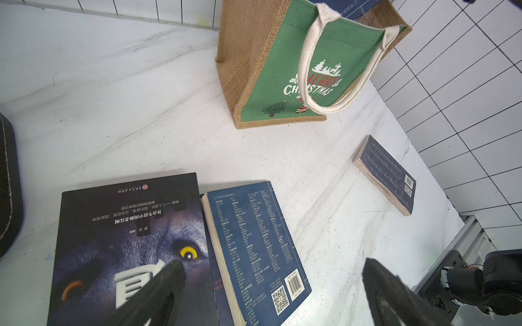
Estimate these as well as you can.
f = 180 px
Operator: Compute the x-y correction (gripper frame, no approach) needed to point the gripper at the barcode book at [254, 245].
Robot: Shift 0.021 meters to the left and 0.124 meters down.
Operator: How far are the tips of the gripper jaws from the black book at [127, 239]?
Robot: Estimated at 0.202 meters.
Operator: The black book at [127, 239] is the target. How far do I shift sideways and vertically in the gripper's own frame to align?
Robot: To center the black book at [127, 239] on the tool axis, the gripper moves 0.164 meters to the left and 0.079 meters down.
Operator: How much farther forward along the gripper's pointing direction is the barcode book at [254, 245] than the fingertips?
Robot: 0.120 meters forward.
